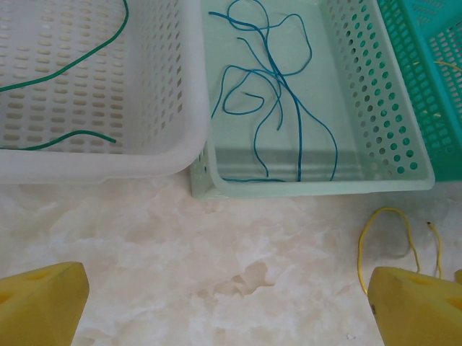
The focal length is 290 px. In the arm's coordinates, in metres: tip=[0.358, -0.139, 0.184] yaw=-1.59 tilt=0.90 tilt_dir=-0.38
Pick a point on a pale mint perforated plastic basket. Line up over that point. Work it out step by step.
Pale mint perforated plastic basket: at (325, 184)
Going straight down, the gripper lands at: (145, 280)
Gap right in the image ≈ 0.125 m
Gap up in the image ≈ 0.076 m
Image right, in the arm's axes = (cos(yaw), sin(yaw)) = (cos(-1.59), sin(-1.59)) = (-0.019, -1.000)
Image up, in the arm's axes = (-sin(yaw), cos(yaw)) = (1.000, -0.019)
Move = gap right · image right + gap up · image up = 0.125 · (-0.019, -1.000) + 0.076 · (1.000, -0.019) = (0.074, -0.126) m
New position = tip + move = (0.358, -0.139) + (0.074, -0.126) = (0.432, -0.265) m
Length of the move = √(0.074² + (-0.126)²) = 0.146 m
Lined up before the move (within 0.02 m)? 0.146 ≥ 0.02, so no
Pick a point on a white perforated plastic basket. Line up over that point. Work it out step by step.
White perforated plastic basket: at (180, 108)
Going straight down, the gripper lands at: (145, 280)
Gap right in the image ≈ -0.003 m
Gap up in the image ≈ 0.110 m
Image right, in the arm's axes = (cos(yaw), sin(yaw)) = (cos(-1.59), sin(-1.59)) = (-0.019, -1.000)
Image up, in the arm's axes = (-sin(yaw), cos(yaw)) = (1.000, -0.019)
Move = gap right · image right + gap up · image up = -0.003 · (-0.019, -1.000) + 0.110 · (1.000, -0.019) = (0.110, 0.001) m
New position = tip + move = (0.358, -0.139) + (0.110, 0.001) = (0.468, -0.138) m
Length of the move = √(0.110² + 0.001²) = 0.110 m
Lined up before the move (within 0.02 m)? 0.110 ≥ 0.02, so no
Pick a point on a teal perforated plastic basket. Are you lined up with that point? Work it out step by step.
Teal perforated plastic basket: at (433, 108)
Going straight down, the gripper lands at: (145, 280)
Gap right in the image ≈ 0.283 m
Gap up in the image ≈ 0.184 m
Image right, in the arm's axes = (cos(yaw), sin(yaw)) = (cos(-1.59), sin(-1.59)) = (-0.019, -1.000)
Image up, in the arm's axes = (-sin(yaw), cos(yaw)) = (1.000, -0.019)
Move = gap right · image right + gap up · image up = 0.283 · (-0.019, -1.000) + 0.184 · (1.000, -0.019) = (0.179, -0.286) m
New position = tip + move = (0.358, -0.139) + (0.179, -0.286) = (0.537, -0.425) m
Length of the move = √(0.179² + (-0.286)²) = 0.337 m
Lined up (within 0.02 m)? 0.337 ≥ 0.02, so no
